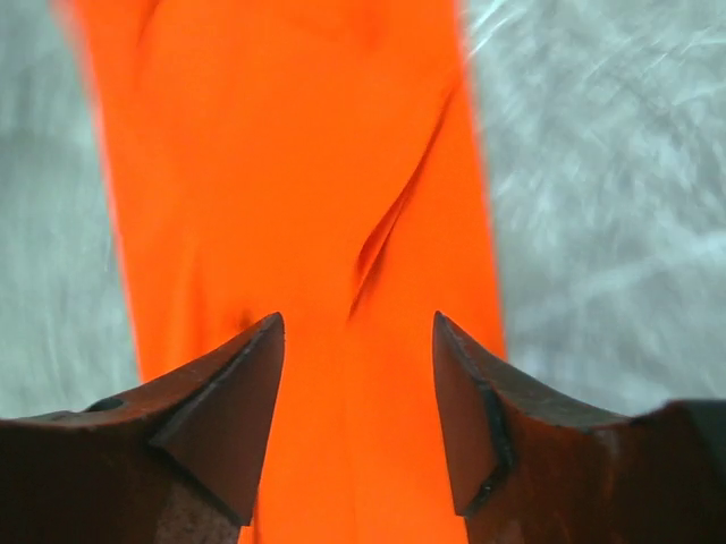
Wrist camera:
What distance is the t-shirt at x=295, y=170 from the camera at? A rough figure will do. Roughly 26 centimeters.
Depth reading at the spot at pixel x=170, y=164? A rough figure will do. Roughly 28 centimeters.
Tell me how far into the scene the spot at pixel x=138, y=331 sits, measured from the camera. A rough figure will do. Roughly 30 centimeters.
Compute the depth of the spot at pixel x=684, y=168 in camera coordinates. A rough figure will do. Roughly 23 centimeters.
So is the spot at pixel x=525, y=48 further from the camera than 50 centimeters, would you say? Return a boolean. False
Work out how far the spot at pixel x=424, y=393 is from the camera's viewpoint. A rough figure will do. Roughly 26 centimeters.
Given the spot at pixel x=250, y=362 and the spot at pixel x=470, y=205, return the one farther from the camera. The spot at pixel x=470, y=205.
